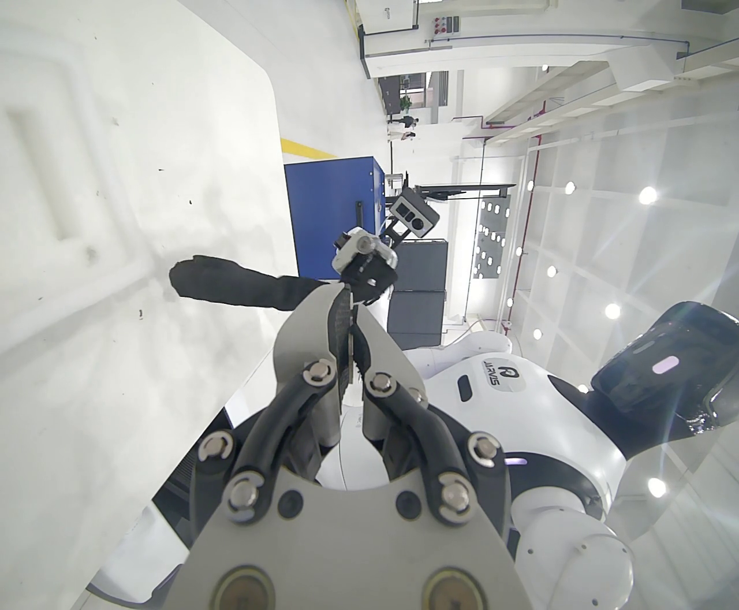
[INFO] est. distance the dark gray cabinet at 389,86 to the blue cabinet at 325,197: 692.1 centimeters
